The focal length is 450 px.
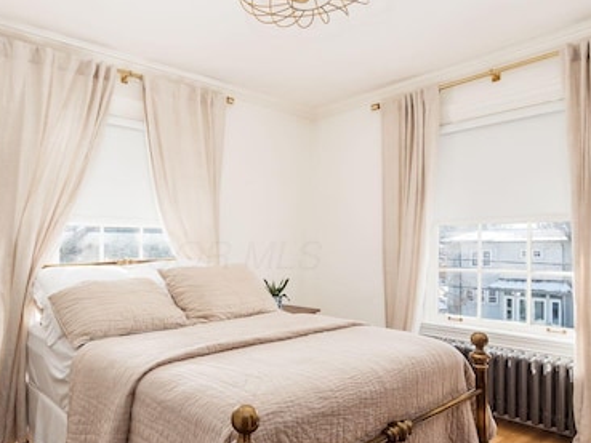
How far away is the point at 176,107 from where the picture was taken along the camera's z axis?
11.0 ft

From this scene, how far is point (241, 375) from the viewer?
1448 millimetres

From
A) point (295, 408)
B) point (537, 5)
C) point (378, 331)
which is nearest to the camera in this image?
point (295, 408)

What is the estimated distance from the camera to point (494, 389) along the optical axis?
3210 mm

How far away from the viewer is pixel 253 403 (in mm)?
1235

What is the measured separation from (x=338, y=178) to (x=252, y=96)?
109 centimetres

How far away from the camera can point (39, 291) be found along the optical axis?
2404 mm

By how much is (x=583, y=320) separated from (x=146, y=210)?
286 centimetres

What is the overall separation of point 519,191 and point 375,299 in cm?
134

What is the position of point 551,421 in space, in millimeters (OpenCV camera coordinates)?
(1560, 1265, 3039)

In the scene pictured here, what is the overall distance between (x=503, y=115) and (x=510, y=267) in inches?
42.2

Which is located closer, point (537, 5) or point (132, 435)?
point (132, 435)

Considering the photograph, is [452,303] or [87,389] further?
[452,303]

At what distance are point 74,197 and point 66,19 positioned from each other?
1.04m

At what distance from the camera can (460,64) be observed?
3633 mm

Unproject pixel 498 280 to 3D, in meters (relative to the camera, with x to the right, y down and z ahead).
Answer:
(1.44, 0.45, 3.56)

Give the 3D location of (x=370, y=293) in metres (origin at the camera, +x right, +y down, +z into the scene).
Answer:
(0.62, 0.64, 4.03)

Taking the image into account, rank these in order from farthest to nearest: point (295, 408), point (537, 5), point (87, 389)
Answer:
point (537, 5) > point (87, 389) > point (295, 408)

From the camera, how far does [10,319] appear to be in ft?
7.62

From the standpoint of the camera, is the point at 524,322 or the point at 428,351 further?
the point at 524,322

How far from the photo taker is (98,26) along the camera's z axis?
8.73 feet

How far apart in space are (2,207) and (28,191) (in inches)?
6.8

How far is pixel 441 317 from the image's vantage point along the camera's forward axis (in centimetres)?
379
